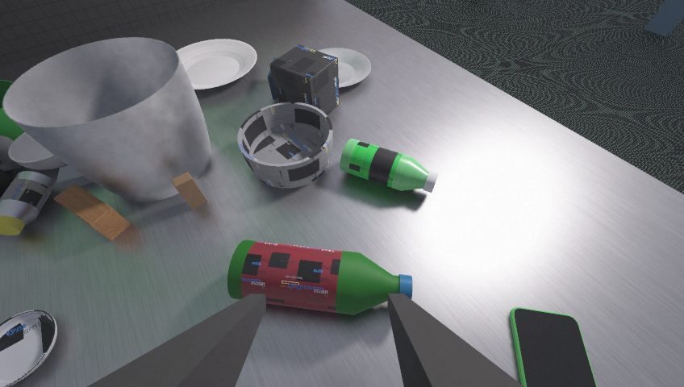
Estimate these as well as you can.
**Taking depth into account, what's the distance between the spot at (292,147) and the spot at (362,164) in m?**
Approx. 0.137 m.

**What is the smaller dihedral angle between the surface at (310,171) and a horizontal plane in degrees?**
Approx. 84 deg.

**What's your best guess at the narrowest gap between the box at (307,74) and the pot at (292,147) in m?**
Approx. 0.013 m.

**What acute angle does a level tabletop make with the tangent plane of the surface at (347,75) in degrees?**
Approx. 1 deg.

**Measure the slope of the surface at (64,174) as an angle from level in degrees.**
Approx. 0 deg.

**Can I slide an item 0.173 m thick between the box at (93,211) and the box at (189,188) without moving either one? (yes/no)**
No.

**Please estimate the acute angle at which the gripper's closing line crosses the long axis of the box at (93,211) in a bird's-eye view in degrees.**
Approx. 30 deg.

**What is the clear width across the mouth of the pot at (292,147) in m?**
Approx. 0.134 m.

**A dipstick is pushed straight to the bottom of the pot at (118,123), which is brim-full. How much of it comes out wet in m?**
Approx. 0.155 m.

